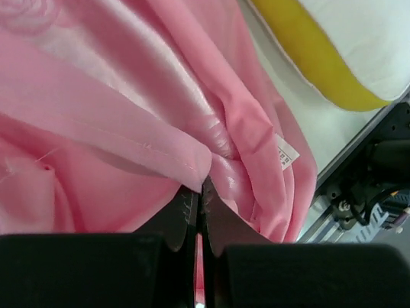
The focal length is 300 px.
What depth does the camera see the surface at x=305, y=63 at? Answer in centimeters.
about 30.1 centimeters

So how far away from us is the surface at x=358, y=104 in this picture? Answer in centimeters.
about 31.0 centimeters

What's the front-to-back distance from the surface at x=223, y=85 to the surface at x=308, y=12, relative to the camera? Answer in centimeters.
about 5.4 centimeters

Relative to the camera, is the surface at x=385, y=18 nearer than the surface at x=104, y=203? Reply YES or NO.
NO

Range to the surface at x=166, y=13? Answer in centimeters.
about 19.1 centimeters

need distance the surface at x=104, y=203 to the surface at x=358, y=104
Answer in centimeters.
about 26.5 centimeters

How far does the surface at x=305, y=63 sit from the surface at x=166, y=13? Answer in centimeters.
about 16.8 centimeters

